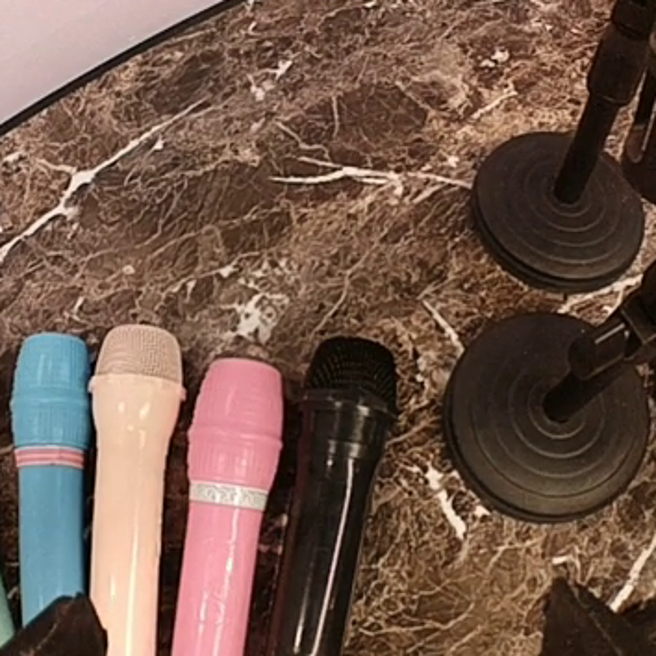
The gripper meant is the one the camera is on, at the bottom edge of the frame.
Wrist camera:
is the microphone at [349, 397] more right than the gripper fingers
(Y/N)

Y

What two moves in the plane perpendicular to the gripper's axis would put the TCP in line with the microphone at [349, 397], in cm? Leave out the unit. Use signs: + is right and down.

1.5, 6.9

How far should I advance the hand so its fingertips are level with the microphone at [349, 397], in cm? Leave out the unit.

17.6

